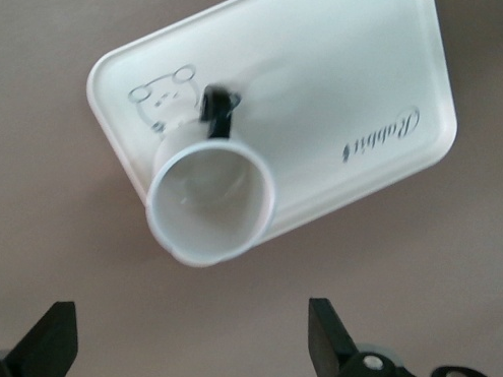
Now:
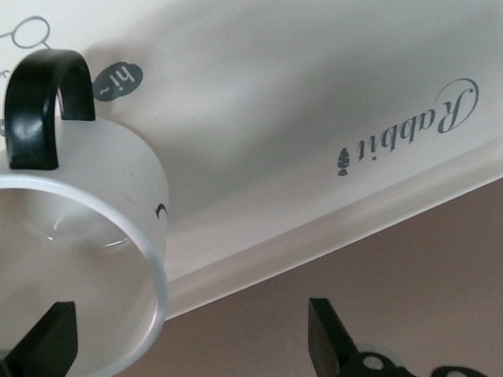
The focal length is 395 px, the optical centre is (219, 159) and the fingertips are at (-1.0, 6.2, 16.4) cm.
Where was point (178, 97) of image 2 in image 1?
[259, 112]
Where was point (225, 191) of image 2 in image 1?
[279, 169]
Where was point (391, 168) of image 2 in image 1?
[372, 157]
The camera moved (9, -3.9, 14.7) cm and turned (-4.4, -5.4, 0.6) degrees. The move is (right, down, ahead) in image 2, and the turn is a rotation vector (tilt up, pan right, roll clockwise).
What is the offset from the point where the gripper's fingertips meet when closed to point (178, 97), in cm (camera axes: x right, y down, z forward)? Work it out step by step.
Match in image 1: (259, 112)
Lens distortion: small
With the camera's turn undone = (259, 112) rotated by (4.4, 5.4, -0.6) degrees = (297, 79)
Shift in x = 297 − 178 = 119 px
Pixels from centre = 297 − 219 = 78 px
Depth = (focal length × move right − pixels from centre × move ahead) ÷ shift = (395 × 9 − 78 × 14.7) ÷ 119 = (3555 − 1146.6) ÷ 119 = 2408.4 ÷ 119 = 20.2 cm
Right of the camera = (x − centre x) × depth ÷ focal length = (178 − 219) × 20.2 ÷ 395 = -2.1 cm
Down from the camera = (y − centre y) × depth ÷ focal length = (97 − 159) × 20.2 ÷ 395 = -3.2 cm
From the fingertips = (right, down, depth) − fingertips = (-2.1, -3.2, 20.2) − (-1.0, 6.2, 16.4) = (-1.1, -9.4, 3.8) cm
Between the fingers? no
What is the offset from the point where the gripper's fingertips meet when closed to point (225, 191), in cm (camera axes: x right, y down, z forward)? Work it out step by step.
Match in image 1: (279, 169)
Lens distortion: small
With the camera's turn undone = (279, 169) rotated by (4.4, 5.4, -0.6) degrees = (318, 138)
Shift in x = 318 − 225 = 93 px
Pixels from centre = 318 − 219 = 99 px
Depth = (focal length × move right − pixels from centre × move ahead) ÷ shift = (395 × 9 − 99 × 14.7) ÷ 93 = (3555 − 1455.3) ÷ 93 = 2099.7 ÷ 93 = 22.6 cm
Right of the camera = (x − centre x) × depth ÷ focal length = (225 − 219) × 22.6 ÷ 395 = 0.3 cm
Down from the camera = (y − centre y) × depth ÷ focal length = (191 − 159) × 22.6 ÷ 395 = 1.8 cm
From the fingertips = (right, down, depth) − fingertips = (0.3, 1.8, 22.6) − (-1.0, 6.2, 16.4) = (1.3, -4.4, 6.2) cm
Between the fingers? no
